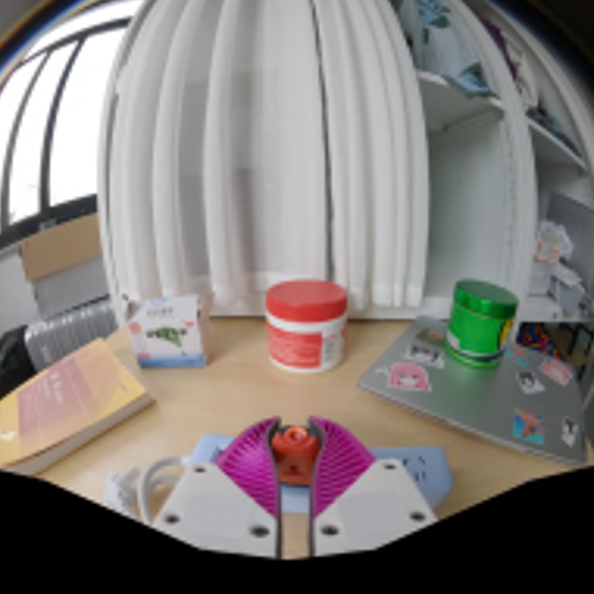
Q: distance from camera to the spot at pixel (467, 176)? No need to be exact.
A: Roughly 22 in.
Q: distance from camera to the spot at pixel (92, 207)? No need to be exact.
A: Roughly 32 in.
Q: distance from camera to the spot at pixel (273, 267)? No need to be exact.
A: Roughly 16 in.
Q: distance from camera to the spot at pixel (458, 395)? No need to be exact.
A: Roughly 9 in.
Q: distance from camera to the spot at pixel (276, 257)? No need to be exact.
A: Roughly 16 in.
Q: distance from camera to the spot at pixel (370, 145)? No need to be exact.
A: Roughly 12 in.
